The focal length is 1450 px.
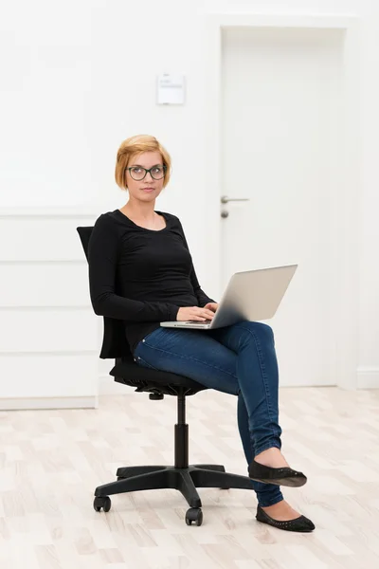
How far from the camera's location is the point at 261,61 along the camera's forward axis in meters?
8.30

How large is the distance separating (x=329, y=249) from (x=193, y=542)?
4.37 m

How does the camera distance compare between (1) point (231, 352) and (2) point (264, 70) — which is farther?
(2) point (264, 70)

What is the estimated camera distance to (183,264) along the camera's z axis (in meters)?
5.04

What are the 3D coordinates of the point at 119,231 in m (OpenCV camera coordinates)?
(-0.23, -0.18, 4.85)

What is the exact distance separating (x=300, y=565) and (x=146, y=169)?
1563 mm

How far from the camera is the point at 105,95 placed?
8.00 meters

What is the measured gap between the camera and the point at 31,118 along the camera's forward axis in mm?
7959

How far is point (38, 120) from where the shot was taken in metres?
7.96

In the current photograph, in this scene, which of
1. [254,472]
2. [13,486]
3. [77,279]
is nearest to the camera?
[254,472]

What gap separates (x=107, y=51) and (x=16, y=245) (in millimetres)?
1300

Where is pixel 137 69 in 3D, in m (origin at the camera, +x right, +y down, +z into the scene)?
(-0.29, -1.19, 8.03)

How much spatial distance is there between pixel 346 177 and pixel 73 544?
4.49m

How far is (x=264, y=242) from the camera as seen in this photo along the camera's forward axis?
8.39m

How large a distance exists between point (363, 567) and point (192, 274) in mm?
1580

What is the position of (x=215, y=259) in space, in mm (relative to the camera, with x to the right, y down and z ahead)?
(147, -141, 8178)

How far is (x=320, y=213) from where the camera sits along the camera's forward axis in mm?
8474

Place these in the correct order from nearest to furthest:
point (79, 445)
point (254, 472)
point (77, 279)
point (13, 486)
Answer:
point (254, 472)
point (13, 486)
point (79, 445)
point (77, 279)

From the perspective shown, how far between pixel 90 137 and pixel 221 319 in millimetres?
3701

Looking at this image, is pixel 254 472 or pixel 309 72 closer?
pixel 254 472

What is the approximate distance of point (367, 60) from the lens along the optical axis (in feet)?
27.2

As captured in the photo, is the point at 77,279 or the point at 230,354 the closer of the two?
the point at 230,354

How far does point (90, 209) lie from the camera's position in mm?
7575
